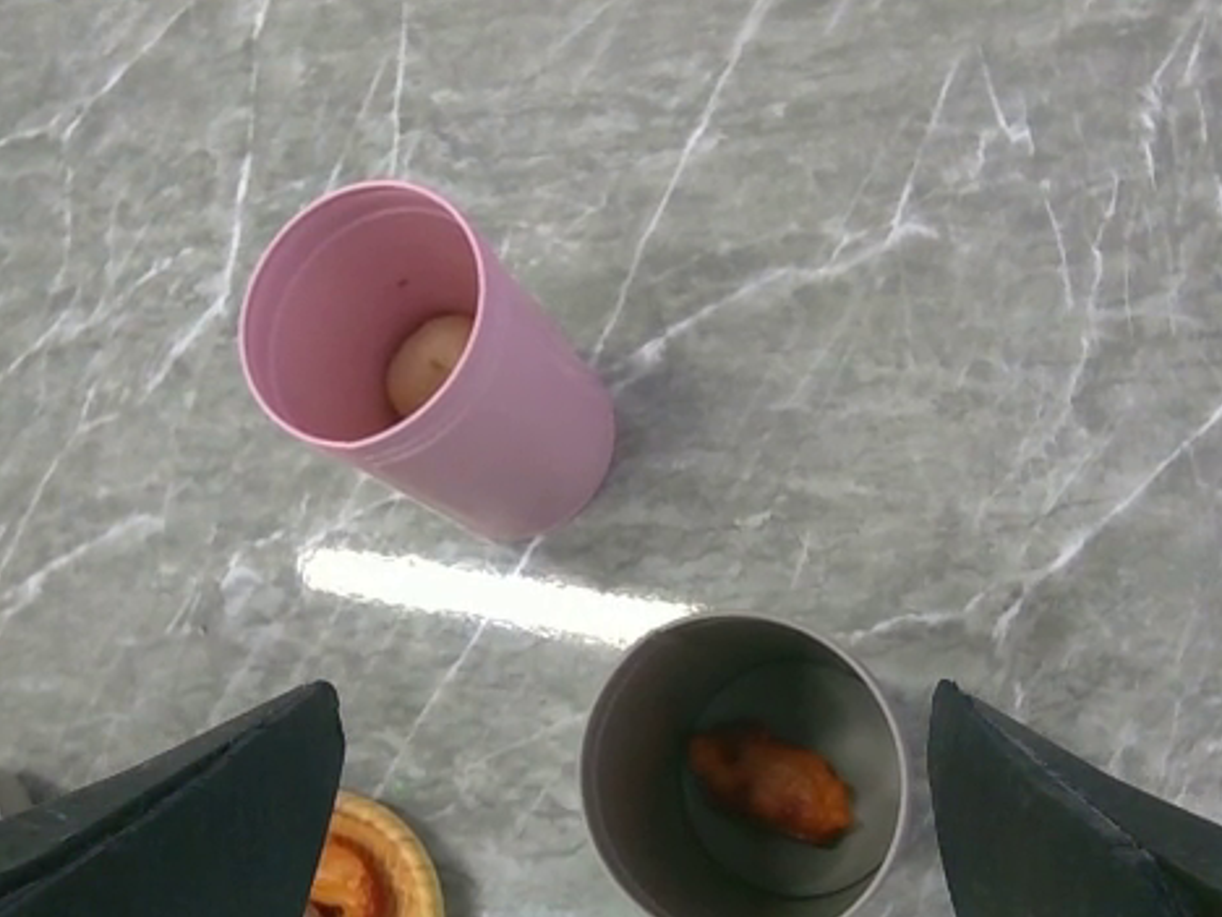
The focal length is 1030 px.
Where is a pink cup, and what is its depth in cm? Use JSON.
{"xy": [476, 406], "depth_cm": 38.6}
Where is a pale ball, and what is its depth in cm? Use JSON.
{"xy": [426, 359], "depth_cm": 47.7}
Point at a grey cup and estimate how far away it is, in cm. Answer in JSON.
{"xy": [620, 824], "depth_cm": 35.2}
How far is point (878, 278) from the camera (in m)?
0.498
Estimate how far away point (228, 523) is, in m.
0.564
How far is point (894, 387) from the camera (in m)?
0.486
